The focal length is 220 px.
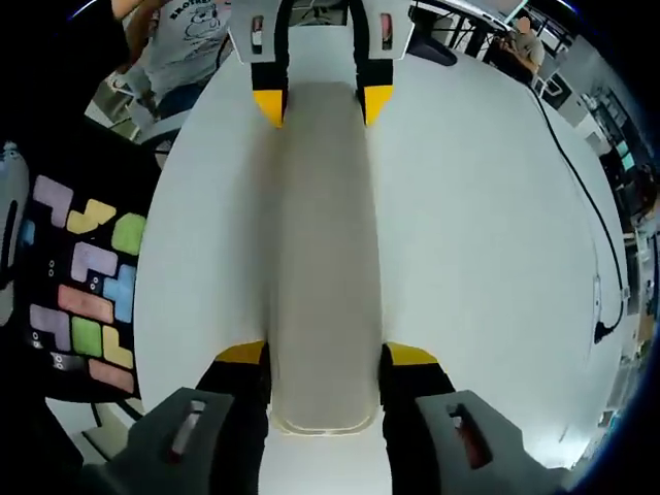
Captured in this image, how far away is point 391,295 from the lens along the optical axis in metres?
0.12

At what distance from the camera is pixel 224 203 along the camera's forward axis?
0.448ft

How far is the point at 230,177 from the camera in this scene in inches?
5.58

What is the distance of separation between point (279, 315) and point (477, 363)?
5.47 inches

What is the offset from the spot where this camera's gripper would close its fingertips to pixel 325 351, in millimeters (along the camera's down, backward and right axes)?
(-12, 44, -12)

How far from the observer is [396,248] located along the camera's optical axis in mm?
130

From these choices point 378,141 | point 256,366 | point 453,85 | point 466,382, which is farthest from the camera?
point 453,85

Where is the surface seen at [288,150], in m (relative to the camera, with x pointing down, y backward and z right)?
(-0.056, -0.115, -0.022)

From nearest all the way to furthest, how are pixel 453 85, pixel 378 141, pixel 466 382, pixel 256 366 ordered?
pixel 256 366
pixel 466 382
pixel 378 141
pixel 453 85

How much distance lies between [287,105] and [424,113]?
0.13 m

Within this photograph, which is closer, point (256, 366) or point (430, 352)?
point (256, 366)

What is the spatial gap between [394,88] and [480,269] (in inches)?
7.39

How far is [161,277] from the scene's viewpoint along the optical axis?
0.12m

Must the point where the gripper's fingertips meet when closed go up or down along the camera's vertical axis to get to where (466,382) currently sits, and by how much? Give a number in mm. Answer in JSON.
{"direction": "down", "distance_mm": 39}

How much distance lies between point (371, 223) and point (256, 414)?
3.86 inches

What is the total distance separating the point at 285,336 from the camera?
0.281 ft

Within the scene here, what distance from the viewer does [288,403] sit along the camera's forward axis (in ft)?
0.25

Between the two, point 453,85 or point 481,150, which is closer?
point 481,150

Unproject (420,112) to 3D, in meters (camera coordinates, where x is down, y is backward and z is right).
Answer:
(-0.125, -0.162, 0.087)

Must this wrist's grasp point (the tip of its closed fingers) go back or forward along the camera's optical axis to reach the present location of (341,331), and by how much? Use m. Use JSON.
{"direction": "back", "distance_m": 0.041}

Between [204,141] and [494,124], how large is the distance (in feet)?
1.01

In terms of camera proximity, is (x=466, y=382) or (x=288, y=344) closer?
(x=288, y=344)

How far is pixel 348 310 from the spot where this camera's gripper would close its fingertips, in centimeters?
4.7

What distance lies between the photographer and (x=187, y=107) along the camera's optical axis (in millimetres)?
269

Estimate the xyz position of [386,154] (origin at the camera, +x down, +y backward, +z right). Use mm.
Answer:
(-69, -147, 44)

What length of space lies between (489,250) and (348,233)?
0.12 metres

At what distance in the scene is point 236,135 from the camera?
152 millimetres
